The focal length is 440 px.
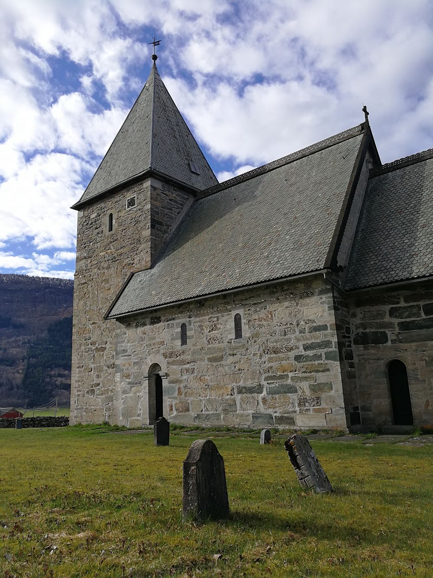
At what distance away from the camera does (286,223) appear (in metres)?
14.9

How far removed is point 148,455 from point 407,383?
23.1ft

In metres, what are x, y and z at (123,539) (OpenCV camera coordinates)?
(-0.82, 2.19, 3.90)

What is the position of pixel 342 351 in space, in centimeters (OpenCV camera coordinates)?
(334, 166, 1179)

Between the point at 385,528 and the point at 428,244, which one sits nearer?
the point at 385,528

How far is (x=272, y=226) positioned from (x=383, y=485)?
10.7 m

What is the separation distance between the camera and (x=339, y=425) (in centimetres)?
1120

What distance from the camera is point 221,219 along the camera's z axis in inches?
721

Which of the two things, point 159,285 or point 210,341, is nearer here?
point 210,341

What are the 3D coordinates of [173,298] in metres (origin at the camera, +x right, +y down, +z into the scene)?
(-1.48, 0.35, 15.39)

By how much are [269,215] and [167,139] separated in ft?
31.3

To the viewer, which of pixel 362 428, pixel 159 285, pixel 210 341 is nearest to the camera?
pixel 362 428

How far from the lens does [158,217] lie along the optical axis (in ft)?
65.8

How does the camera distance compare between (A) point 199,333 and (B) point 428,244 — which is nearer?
(B) point 428,244

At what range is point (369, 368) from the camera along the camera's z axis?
39.8 feet

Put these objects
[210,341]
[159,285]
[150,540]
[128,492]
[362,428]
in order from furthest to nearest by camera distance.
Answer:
1. [159,285]
2. [210,341]
3. [362,428]
4. [128,492]
5. [150,540]

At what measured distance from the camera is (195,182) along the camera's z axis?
22.3 meters

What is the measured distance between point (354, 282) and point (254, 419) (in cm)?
484

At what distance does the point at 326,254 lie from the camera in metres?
12.0

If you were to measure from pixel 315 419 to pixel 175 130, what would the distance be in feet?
58.7

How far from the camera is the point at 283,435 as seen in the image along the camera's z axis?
1165cm

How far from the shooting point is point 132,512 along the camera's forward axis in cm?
462

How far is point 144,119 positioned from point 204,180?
460cm
